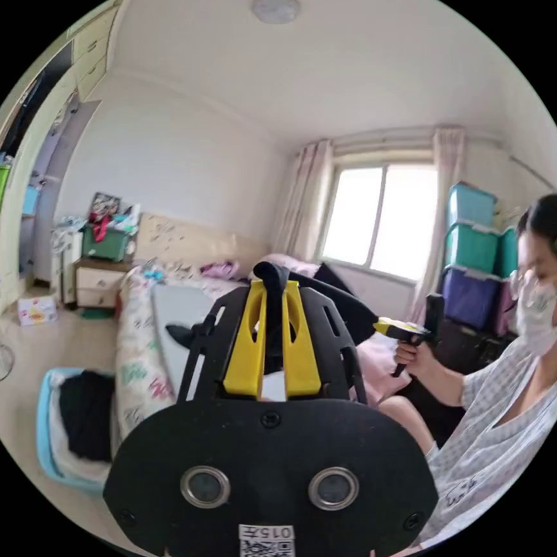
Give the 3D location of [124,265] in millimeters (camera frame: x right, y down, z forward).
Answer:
(-1679, -143, 1547)

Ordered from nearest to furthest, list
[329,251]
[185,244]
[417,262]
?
[417,262], [185,244], [329,251]

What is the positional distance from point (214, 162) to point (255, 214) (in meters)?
1.123

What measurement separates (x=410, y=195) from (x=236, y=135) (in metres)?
2.850

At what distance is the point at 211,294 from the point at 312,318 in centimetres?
168.6

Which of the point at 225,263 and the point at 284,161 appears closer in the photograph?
the point at 225,263

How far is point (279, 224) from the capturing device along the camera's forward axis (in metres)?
3.118

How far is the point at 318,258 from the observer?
271.9 cm

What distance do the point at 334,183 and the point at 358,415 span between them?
3299 mm

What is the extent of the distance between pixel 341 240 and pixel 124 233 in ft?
9.400

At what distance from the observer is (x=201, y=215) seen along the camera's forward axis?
7.990ft

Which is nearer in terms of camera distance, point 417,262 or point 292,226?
point 417,262

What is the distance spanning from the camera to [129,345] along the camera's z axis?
596 mm

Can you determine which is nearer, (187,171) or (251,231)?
(187,171)

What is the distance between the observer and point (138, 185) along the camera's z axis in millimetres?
1769

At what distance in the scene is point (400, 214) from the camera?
77.80 inches

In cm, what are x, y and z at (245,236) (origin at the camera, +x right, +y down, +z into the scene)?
(-56.2, -71.5, 298.7)

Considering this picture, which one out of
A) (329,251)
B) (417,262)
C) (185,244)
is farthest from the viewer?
(329,251)

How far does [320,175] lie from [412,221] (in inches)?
60.04

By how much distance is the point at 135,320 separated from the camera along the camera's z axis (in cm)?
79.2

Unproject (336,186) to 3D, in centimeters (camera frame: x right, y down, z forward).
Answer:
(98.0, -153.2, 271.6)

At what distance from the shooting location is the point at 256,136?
2.677 m

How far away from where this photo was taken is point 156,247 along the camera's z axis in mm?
2003
